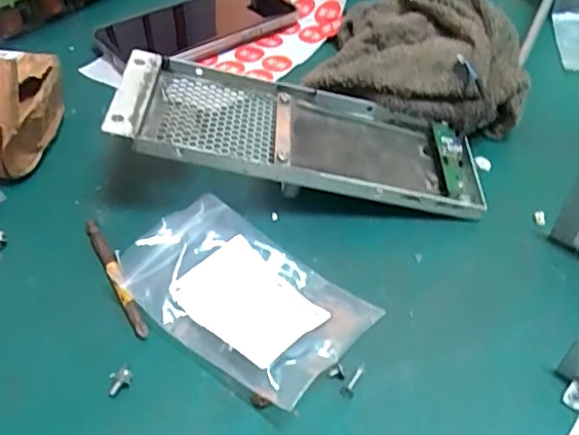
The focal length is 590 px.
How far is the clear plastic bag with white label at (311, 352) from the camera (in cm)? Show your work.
Endpoints: (142, 236), (335, 366)
Physical size ~ 11.8 cm
Size in pixels = sqrt((335 - 142)**2 + (366 - 236)**2) = 233 px
Distance = focal length * physical size / size in pixels = 590 * 11.8 / 233 = 29.9 cm
